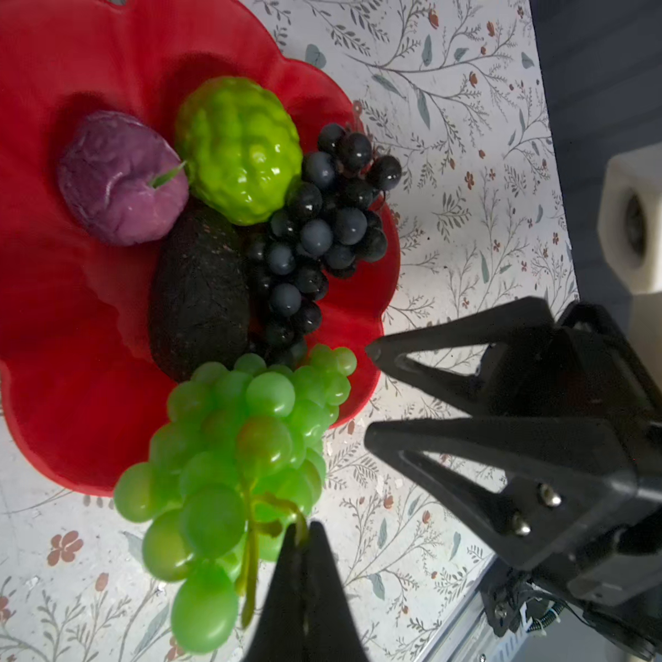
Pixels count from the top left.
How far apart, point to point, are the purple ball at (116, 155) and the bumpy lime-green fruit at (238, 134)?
about 56 mm
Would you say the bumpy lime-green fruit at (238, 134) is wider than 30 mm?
yes
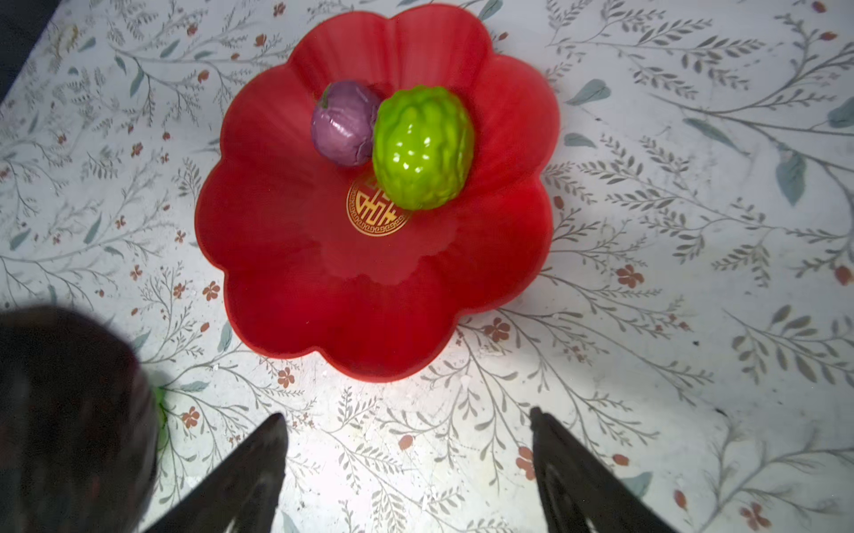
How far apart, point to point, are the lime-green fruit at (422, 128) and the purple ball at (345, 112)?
about 71 mm
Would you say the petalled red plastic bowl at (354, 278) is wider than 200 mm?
yes
